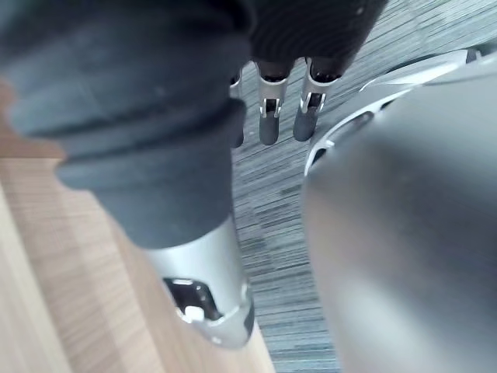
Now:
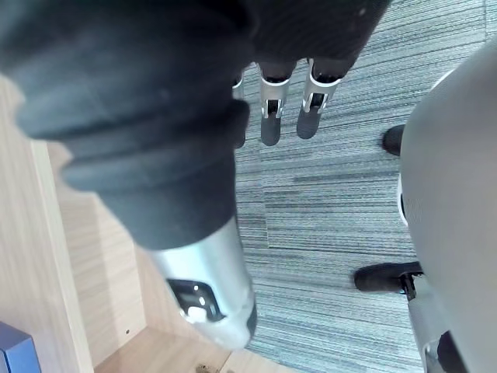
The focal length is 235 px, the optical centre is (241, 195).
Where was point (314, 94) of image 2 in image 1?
on the gripper
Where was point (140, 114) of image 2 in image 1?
on the gripper
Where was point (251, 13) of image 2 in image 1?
on the gripper
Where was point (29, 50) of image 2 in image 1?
on the gripper
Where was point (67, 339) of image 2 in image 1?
out of view
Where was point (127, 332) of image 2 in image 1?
out of view
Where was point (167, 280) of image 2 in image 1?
on the gripper
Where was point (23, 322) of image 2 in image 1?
out of view
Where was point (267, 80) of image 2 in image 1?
on the gripper
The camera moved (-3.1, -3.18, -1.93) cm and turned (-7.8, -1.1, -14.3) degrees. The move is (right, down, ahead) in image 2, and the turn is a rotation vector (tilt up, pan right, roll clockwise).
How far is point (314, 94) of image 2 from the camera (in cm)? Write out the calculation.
Same point in image 1: it moves with the camera, so can't triangulate
Estimated depth ≈ 12.8 cm
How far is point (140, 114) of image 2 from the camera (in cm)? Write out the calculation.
Same point in image 1: it moves with the camera, so can't triangulate
Estimated depth ≈ 3.8 cm
